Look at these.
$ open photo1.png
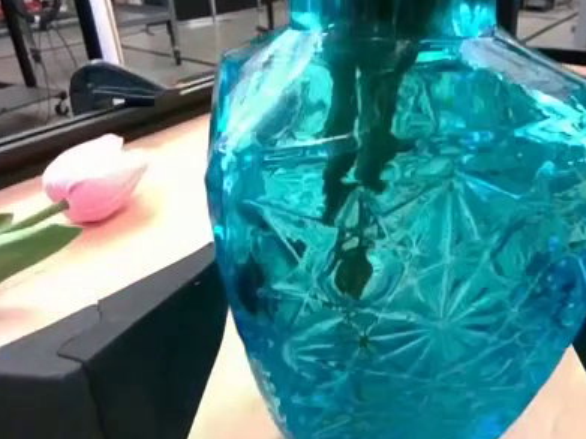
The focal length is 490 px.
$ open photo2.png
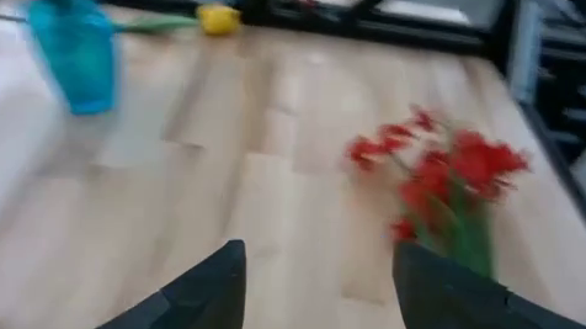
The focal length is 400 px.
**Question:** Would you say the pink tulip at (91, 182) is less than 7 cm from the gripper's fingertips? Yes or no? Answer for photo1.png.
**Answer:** No.

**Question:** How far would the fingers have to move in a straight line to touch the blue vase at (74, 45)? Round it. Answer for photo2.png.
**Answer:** roughly 34 cm

